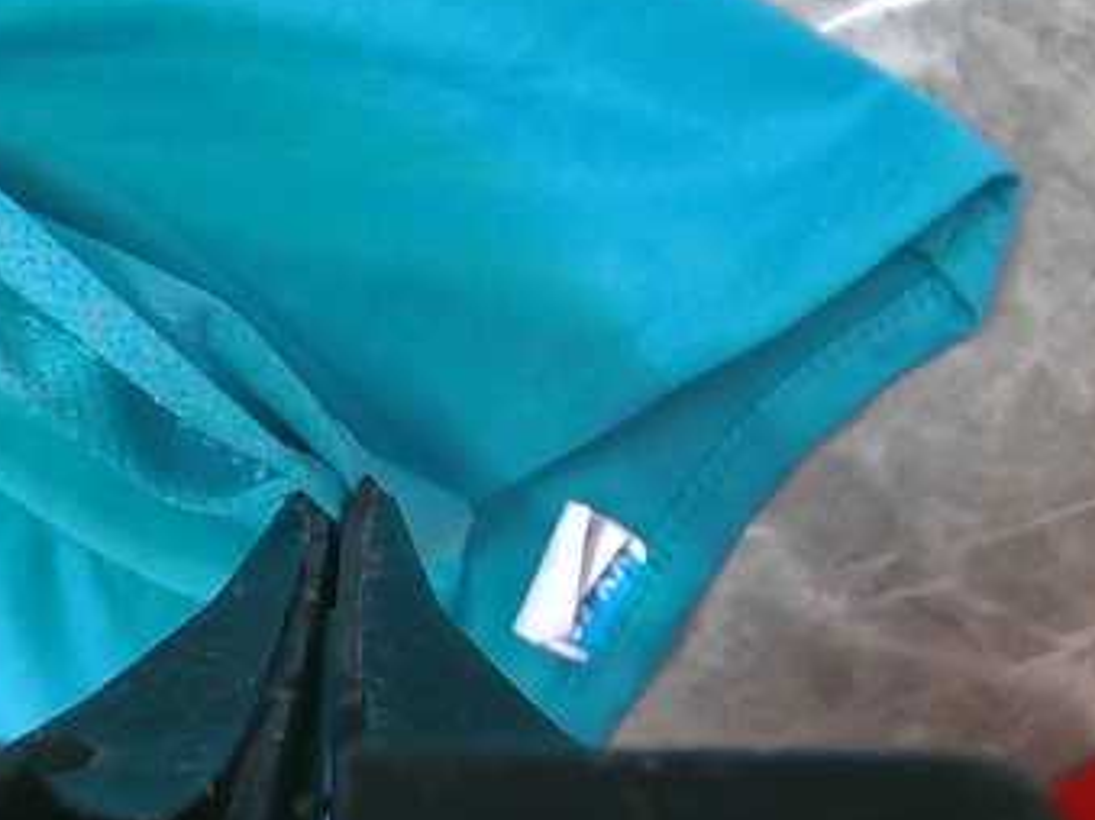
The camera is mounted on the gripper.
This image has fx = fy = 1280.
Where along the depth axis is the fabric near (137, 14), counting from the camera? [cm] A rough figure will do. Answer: Maybe 21 centimetres.
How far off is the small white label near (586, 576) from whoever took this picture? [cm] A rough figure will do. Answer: Roughly 22 centimetres.
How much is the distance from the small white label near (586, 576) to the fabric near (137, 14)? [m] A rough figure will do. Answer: 0.12 metres
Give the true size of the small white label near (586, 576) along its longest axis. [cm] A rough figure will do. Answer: Around 3 centimetres long.
